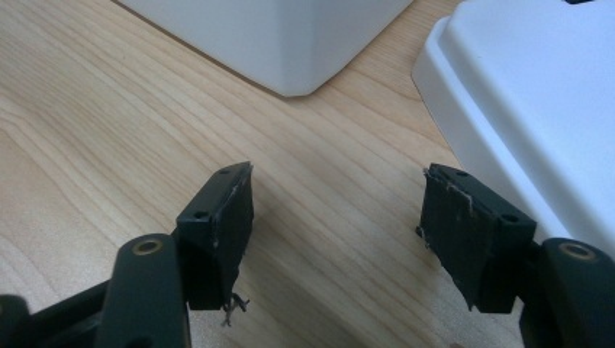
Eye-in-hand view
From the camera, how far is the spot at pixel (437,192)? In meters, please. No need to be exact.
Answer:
0.08 m.
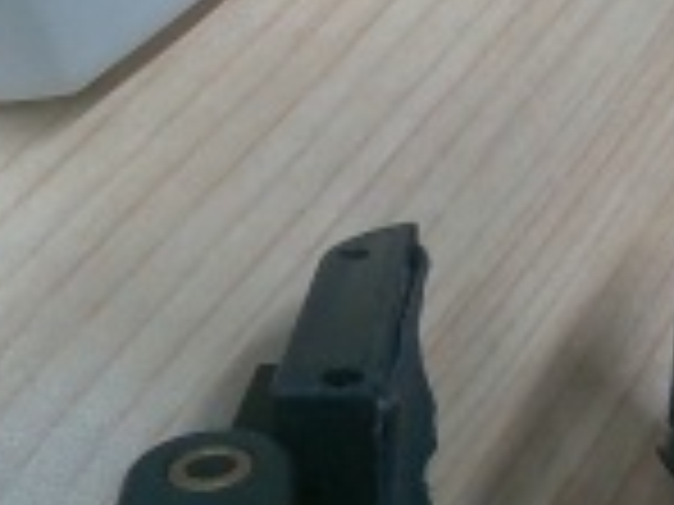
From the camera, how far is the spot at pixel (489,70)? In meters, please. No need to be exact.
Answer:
0.13 m.
